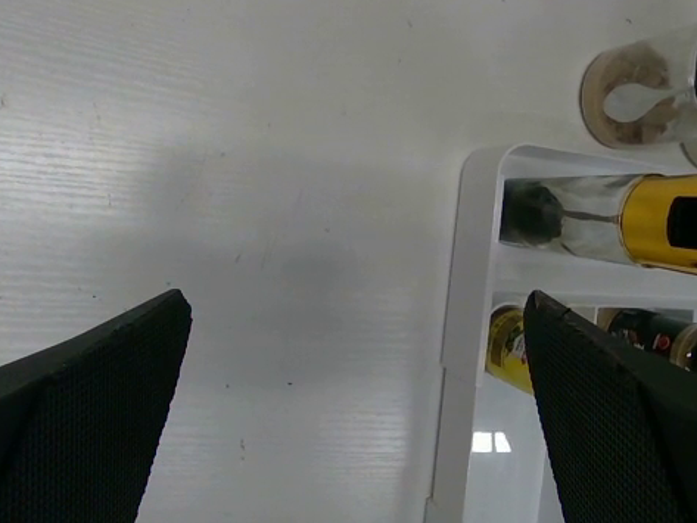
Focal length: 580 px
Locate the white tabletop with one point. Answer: column 198, row 96
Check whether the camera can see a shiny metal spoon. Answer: No
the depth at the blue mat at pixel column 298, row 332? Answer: There isn't a blue mat in this view.
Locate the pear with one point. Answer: I don't see a pear.
